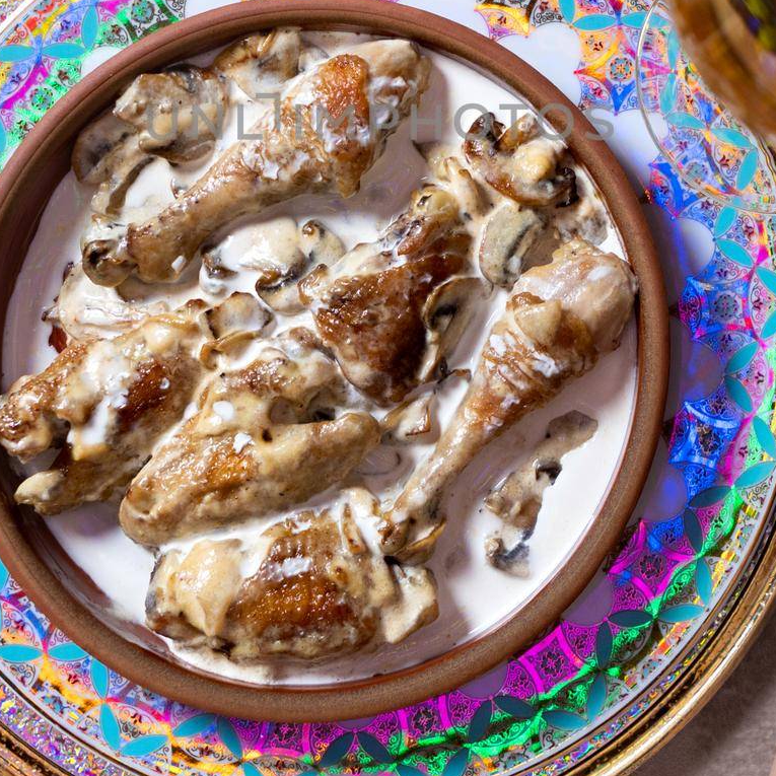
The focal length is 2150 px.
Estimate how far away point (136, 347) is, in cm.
61.7
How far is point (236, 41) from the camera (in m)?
0.631
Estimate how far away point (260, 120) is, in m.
0.633
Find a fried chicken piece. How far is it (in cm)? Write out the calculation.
Position in the image: (276, 159)
Opposite edges: (97, 279), (425, 59)
Apparent size = √((425 - 97)² + (279 - 59)²) = 395 px
True size ≈ 11.3 cm
Distance from the camera = focal length · true size / apparent size = 2150 · 11.3 / 395 = 61.5 cm
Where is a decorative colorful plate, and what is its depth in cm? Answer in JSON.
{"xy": [437, 744], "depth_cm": 62.9}
